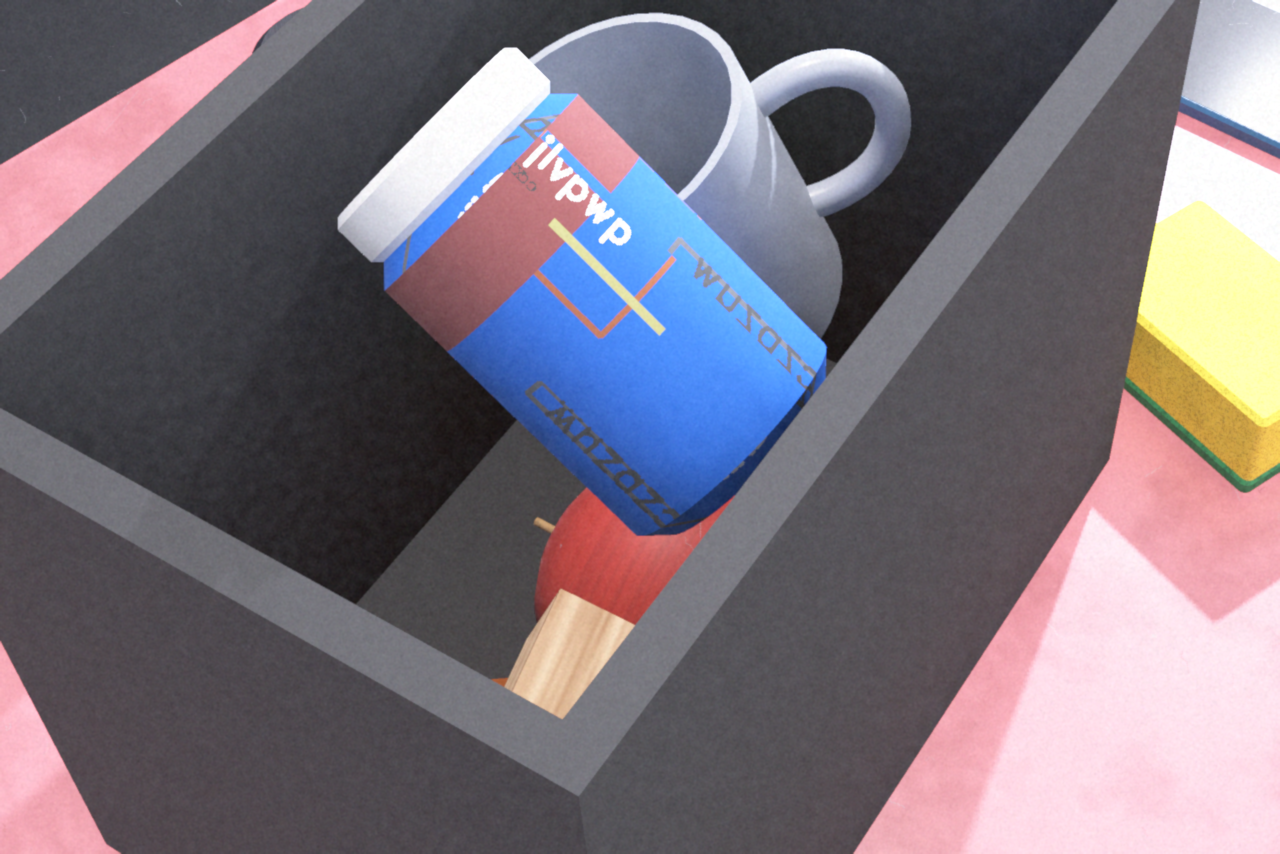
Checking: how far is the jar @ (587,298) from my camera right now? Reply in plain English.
I'd say 483 mm.
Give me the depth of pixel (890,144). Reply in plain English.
Close to 591 mm.
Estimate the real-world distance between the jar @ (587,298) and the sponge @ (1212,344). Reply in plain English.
About 311 mm, straight-line.
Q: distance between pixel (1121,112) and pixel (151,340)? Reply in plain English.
approx 262 mm
